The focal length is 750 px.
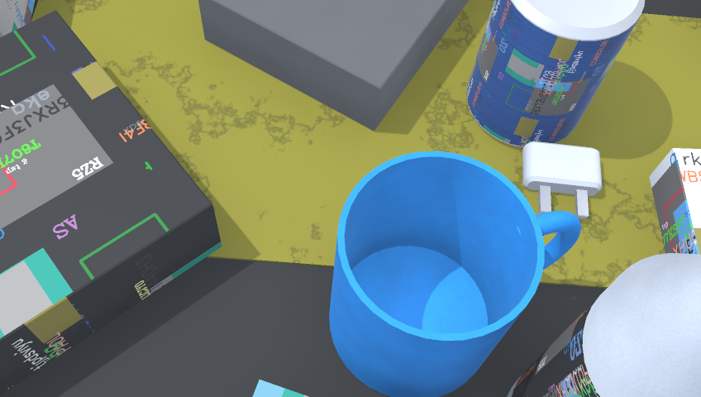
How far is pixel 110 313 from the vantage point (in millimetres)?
395

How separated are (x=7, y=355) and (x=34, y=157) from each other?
0.100 m

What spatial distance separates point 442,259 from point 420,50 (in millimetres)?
134

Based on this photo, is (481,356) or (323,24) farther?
(323,24)

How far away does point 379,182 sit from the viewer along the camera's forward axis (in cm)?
34.8

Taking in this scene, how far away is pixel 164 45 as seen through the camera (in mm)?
491

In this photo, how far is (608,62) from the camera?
15.93 inches

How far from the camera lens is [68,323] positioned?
1.223ft

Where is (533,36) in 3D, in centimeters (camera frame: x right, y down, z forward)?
(9.4, -8.3, 38.6)

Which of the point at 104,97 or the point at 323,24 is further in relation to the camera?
the point at 323,24

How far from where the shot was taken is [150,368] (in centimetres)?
39.4

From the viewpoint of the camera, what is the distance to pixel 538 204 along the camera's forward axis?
445 mm

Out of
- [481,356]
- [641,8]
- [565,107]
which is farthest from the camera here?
[565,107]

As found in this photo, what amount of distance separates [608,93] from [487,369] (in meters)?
0.207

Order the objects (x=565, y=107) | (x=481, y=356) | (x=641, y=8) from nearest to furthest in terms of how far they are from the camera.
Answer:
(x=481, y=356) → (x=641, y=8) → (x=565, y=107)

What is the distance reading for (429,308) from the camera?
1.353 feet

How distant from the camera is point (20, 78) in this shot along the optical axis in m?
0.409

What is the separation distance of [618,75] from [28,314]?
38.6 centimetres

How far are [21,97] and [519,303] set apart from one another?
0.280 meters

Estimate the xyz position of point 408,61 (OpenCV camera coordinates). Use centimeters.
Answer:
(3.5, -8.3, 45.7)

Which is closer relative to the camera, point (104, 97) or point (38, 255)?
point (38, 255)

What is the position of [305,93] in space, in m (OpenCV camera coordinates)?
(-0.029, -0.067, 0.478)

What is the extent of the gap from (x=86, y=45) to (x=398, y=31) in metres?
0.203
